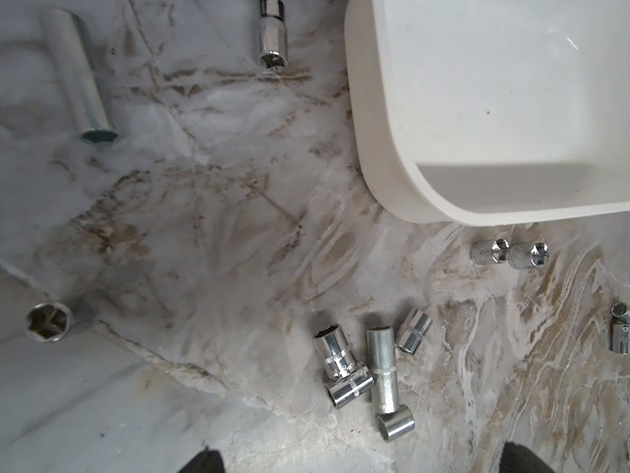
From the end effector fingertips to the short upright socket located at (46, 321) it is 134 millimeters.
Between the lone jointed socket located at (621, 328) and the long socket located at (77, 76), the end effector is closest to the long socket.
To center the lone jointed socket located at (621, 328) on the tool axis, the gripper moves 230 millimeters to the right and 83 millimeters down.
